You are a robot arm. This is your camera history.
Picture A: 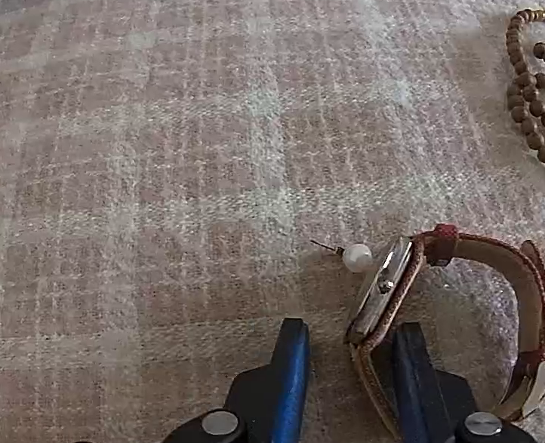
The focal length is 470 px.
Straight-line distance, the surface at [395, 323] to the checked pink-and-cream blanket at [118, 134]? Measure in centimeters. 11.1 cm.
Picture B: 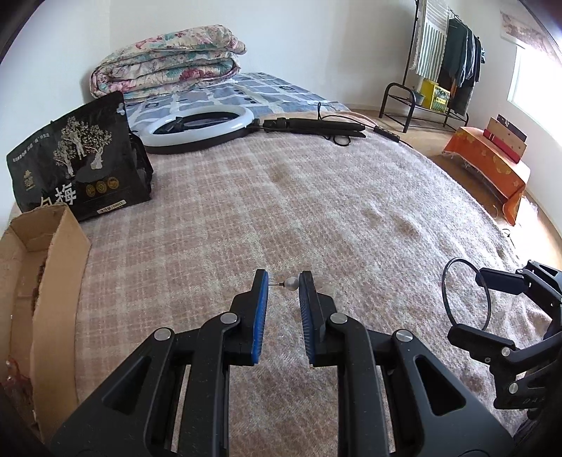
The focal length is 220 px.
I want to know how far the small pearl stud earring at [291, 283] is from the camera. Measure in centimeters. 12.6 cm.
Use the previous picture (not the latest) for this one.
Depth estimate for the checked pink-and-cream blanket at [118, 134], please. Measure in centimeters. 15.6 cm.
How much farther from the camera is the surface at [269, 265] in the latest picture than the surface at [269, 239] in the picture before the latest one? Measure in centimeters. 5.6 cm.
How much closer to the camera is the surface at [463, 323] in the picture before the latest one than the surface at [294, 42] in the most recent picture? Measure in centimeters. 106.1 cm.
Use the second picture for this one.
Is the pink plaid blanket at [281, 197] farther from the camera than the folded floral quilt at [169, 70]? No.
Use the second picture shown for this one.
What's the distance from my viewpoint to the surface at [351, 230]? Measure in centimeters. 23.2 cm.
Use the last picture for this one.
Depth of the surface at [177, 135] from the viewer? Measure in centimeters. 32.0 cm.
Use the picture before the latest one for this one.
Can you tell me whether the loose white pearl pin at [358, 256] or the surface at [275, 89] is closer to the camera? The loose white pearl pin at [358, 256].
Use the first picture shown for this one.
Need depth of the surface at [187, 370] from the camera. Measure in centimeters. 12.1 cm.
